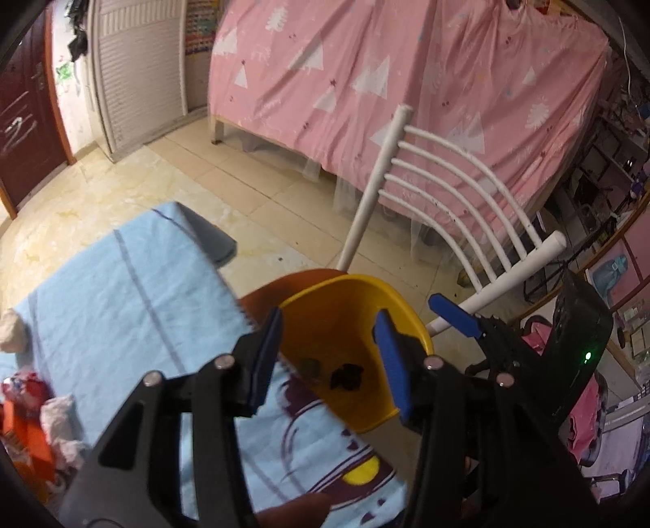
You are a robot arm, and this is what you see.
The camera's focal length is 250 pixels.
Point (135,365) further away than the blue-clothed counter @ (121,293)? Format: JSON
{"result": false}
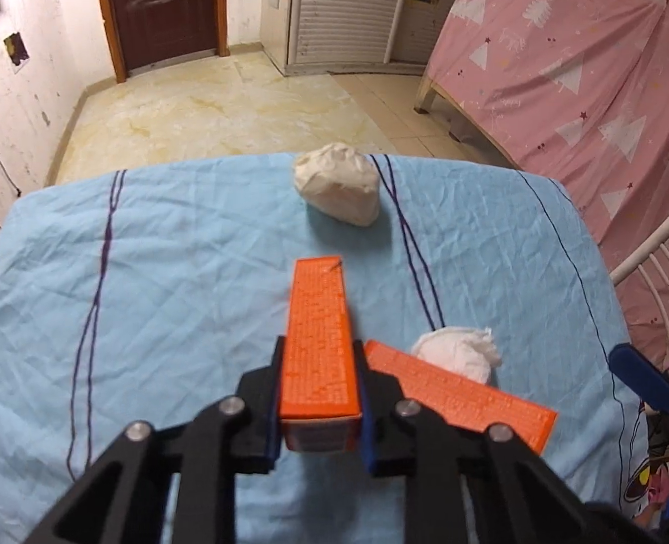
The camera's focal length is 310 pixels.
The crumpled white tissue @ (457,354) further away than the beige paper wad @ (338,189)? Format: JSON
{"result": false}
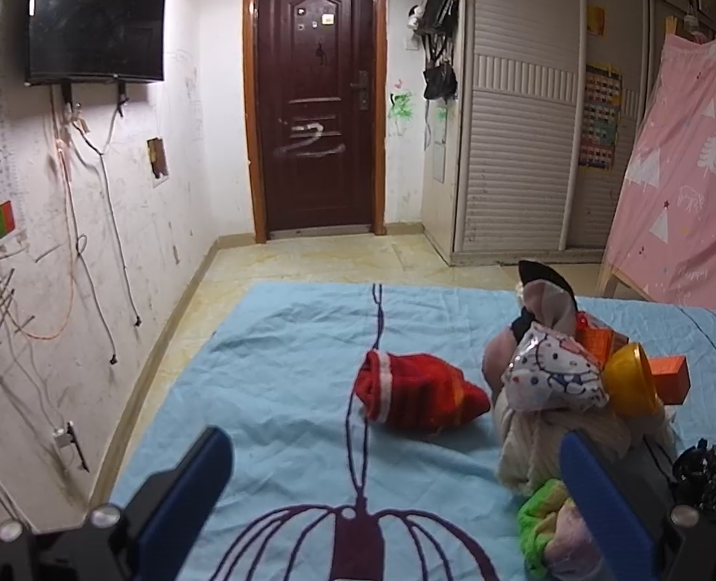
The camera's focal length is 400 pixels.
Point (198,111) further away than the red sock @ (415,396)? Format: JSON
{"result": true}
